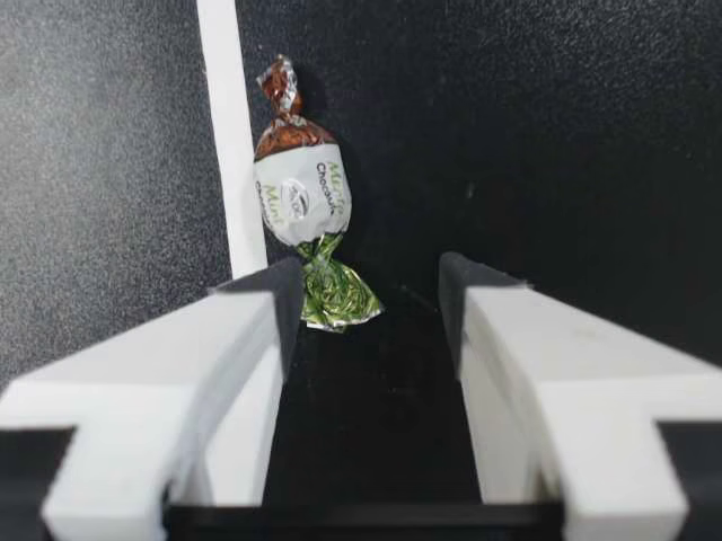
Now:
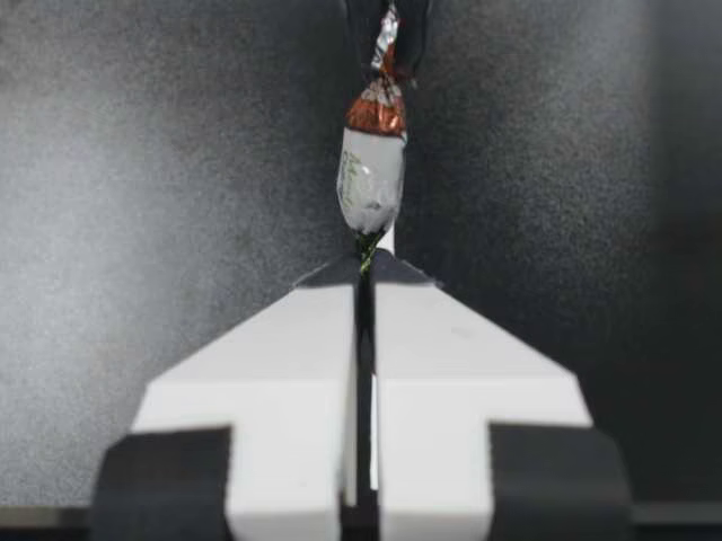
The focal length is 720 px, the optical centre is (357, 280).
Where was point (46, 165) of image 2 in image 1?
out of view
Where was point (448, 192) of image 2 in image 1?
out of view
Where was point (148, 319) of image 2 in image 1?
out of view
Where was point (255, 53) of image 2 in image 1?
out of view
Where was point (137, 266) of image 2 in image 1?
out of view
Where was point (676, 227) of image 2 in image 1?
out of view
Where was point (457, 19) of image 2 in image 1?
out of view
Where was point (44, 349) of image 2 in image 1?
out of view
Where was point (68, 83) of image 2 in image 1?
out of view
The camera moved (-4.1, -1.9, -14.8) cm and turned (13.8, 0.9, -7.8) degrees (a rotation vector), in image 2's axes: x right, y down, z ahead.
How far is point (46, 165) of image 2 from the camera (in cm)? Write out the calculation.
In image 1: out of view, so can't triangulate
Estimated depth ≈ 33.6 cm
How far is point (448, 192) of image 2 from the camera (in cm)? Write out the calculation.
In image 1: out of view, so can't triangulate
Estimated depth ≈ 33.0 cm
